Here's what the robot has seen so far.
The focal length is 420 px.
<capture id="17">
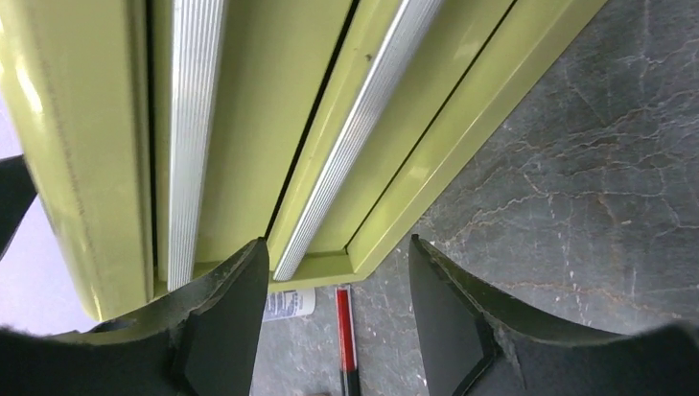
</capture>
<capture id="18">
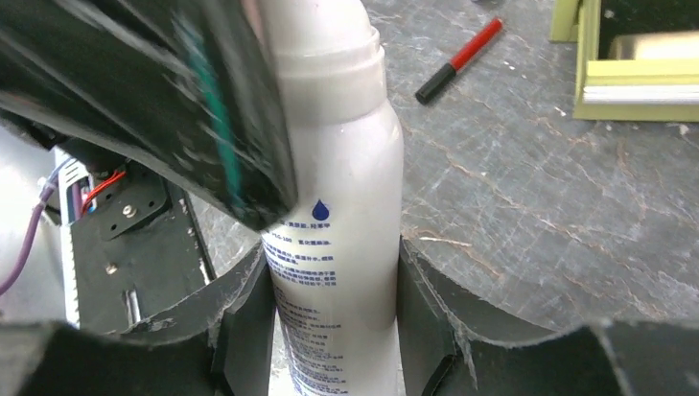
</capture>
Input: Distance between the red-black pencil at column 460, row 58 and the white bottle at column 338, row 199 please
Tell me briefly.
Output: 292 millimetres or so.
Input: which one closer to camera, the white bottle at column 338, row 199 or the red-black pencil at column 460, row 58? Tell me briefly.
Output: Going with the white bottle.
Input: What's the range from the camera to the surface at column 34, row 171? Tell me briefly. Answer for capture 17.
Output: About 133 millimetres from the camera.
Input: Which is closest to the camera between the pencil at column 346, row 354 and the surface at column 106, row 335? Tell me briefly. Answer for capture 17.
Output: The surface at column 106, row 335 is closer to the camera.
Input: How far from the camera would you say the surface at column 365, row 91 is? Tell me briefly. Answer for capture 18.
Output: The camera is 92 millimetres from the surface at column 365, row 91.
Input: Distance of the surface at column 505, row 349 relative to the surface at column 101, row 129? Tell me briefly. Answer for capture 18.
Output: It's about 71 millimetres.
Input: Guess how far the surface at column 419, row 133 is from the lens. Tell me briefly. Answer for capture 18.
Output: I'd say 334 millimetres.
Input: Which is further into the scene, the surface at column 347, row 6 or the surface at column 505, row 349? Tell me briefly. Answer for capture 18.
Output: That would be the surface at column 347, row 6.
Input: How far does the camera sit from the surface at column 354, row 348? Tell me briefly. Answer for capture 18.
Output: About 126 millimetres from the camera.
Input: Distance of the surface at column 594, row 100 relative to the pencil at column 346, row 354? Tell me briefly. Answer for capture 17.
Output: Looks like 251 millimetres.
